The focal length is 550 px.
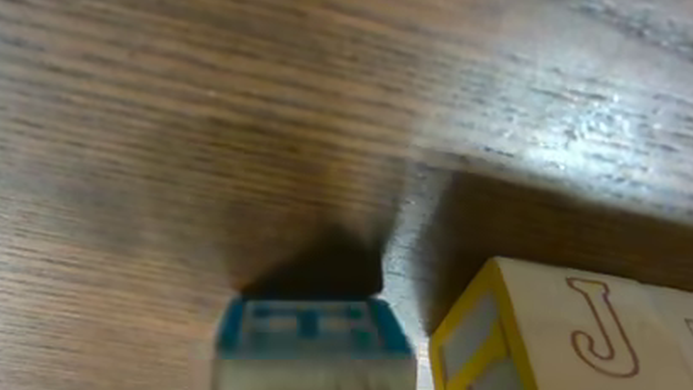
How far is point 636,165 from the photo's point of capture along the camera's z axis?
88 mm

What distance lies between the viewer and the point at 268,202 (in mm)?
88

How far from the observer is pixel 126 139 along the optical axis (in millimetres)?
78

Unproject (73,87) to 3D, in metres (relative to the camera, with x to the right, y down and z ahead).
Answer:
(-0.037, -0.015, 0.072)

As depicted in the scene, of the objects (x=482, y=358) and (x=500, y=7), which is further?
(x=482, y=358)

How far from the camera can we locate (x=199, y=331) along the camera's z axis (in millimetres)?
111

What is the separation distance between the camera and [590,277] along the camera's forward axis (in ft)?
0.334

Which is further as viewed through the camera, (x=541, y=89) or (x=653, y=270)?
(x=653, y=270)

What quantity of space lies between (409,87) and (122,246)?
0.182ft

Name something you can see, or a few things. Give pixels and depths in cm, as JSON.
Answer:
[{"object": "block", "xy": [312, 370], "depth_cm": 7.6}]

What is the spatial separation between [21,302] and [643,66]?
0.367 ft

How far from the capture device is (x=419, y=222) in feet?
0.305

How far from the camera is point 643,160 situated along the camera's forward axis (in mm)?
87

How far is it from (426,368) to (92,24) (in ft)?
0.318

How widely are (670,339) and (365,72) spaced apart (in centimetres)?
6.9

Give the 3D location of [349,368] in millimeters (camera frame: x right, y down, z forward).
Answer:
(0, 25, 77)

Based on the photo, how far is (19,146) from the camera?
3.04 inches
